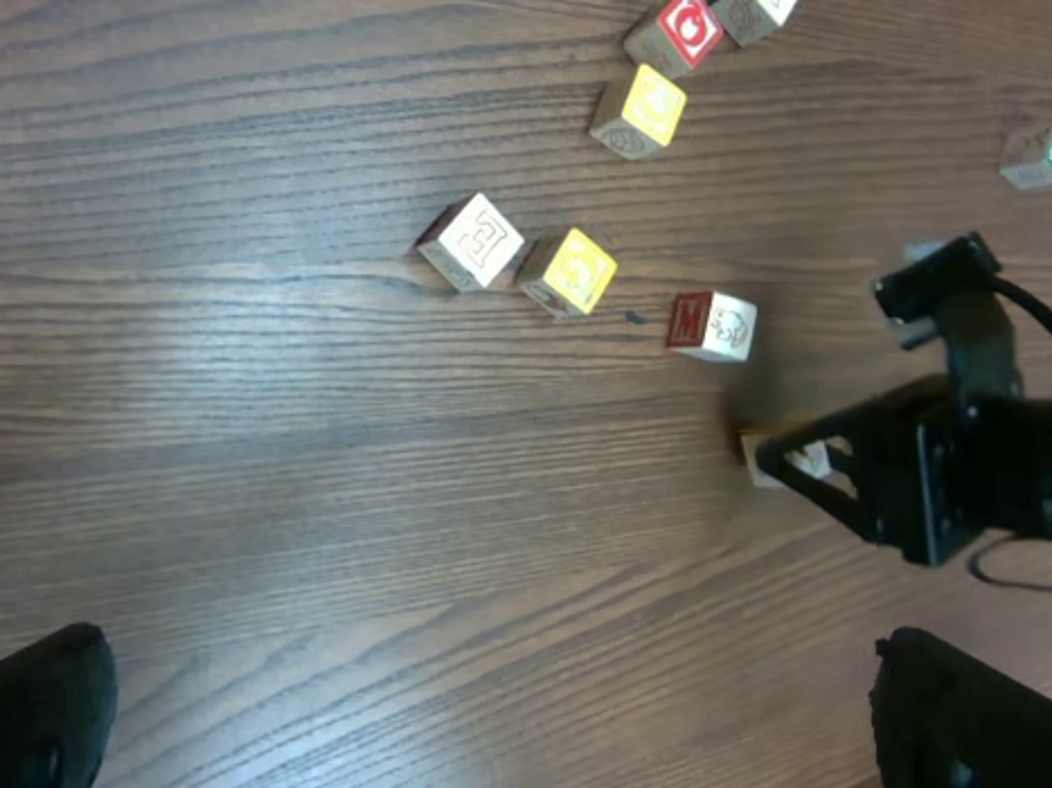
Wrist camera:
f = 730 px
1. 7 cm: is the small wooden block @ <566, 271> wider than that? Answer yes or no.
no
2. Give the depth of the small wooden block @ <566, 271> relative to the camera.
approximately 335 mm
